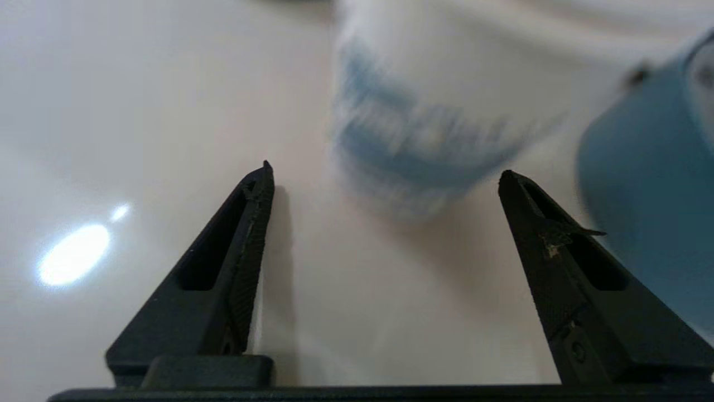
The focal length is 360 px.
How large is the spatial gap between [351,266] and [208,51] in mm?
101

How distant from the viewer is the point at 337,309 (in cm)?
11.1

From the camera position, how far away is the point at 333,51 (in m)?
0.156

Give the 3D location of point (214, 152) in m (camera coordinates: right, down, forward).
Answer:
(-0.050, -0.016, 0.126)

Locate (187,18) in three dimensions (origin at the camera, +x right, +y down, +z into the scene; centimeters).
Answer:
(-7.0, -7.5, 14.9)

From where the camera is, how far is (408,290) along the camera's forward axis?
0.117m

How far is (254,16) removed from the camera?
0.511 ft

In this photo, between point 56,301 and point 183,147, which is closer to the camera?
point 56,301

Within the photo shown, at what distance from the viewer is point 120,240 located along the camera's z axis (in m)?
0.108

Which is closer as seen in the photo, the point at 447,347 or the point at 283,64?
the point at 447,347

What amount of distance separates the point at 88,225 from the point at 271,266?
5.5 centimetres

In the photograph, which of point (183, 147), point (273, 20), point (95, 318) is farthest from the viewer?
point (273, 20)

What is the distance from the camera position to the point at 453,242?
0.128 meters

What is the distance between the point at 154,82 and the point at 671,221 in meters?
0.190

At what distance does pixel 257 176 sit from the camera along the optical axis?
0.376ft

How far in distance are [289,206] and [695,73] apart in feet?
0.454

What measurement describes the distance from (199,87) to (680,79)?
0.166m

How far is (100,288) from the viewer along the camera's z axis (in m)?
0.101

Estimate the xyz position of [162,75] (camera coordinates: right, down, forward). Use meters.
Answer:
(-0.073, -0.046, 0.135)

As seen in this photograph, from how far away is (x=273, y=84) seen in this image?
0.142 metres

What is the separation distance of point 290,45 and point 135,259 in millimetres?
101

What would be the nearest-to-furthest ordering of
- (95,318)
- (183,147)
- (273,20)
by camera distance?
(95,318), (183,147), (273,20)

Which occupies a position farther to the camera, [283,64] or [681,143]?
[283,64]
